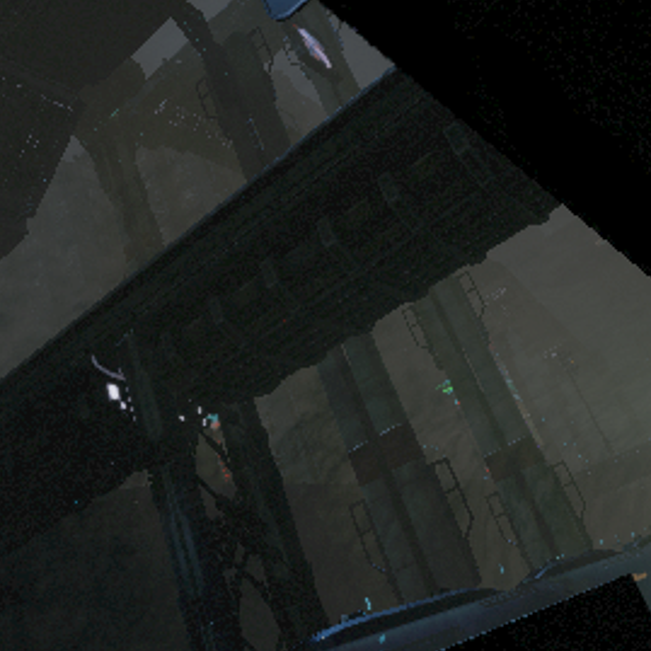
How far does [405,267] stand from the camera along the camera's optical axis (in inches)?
534

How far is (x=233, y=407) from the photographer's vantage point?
1766 centimetres

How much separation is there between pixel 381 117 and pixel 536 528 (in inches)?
899

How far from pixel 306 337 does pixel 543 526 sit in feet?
64.9

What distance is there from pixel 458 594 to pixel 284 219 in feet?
22.8

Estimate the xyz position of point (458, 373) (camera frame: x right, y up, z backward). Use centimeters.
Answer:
(570, -201, -3395)

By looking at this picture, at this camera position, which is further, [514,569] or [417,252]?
[514,569]

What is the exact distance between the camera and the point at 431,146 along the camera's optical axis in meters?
12.5

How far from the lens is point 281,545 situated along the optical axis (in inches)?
645

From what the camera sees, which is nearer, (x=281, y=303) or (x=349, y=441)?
(x=281, y=303)

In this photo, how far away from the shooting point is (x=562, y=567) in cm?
1746

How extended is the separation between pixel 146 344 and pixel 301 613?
6.13 metres

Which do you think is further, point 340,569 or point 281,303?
point 340,569

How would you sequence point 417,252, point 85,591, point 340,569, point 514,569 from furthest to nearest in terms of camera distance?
point 514,569 → point 340,569 → point 85,591 → point 417,252

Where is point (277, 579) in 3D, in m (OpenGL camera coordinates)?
(-1.03, -5.21, -16.35)

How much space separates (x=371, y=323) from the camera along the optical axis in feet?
50.2

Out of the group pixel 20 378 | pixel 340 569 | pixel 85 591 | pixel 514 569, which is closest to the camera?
pixel 20 378

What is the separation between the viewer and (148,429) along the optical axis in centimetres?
1544

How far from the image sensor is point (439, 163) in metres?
12.2

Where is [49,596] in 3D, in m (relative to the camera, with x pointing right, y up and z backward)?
(-9.32, -9.05, -26.31)

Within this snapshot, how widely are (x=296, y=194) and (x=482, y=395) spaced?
70.5 feet

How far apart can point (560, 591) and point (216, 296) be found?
332 inches

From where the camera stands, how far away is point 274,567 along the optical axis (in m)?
16.4
